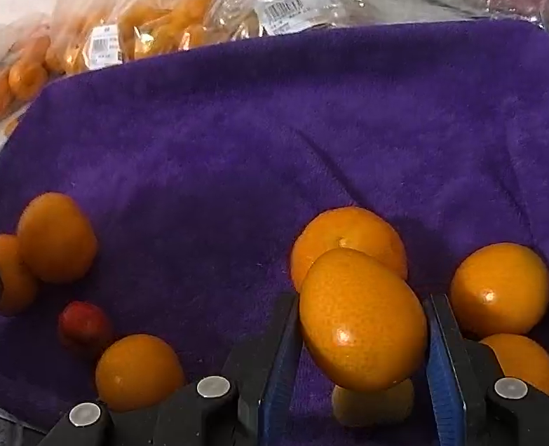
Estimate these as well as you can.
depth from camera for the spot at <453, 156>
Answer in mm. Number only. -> 182
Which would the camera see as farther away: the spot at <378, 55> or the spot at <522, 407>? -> spot at <378, 55>
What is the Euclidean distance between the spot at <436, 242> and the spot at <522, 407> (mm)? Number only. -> 101
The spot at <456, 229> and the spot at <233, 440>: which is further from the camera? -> spot at <456, 229>
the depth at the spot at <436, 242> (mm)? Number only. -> 160
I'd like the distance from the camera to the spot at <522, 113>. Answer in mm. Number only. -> 167
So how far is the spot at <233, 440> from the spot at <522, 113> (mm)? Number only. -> 176
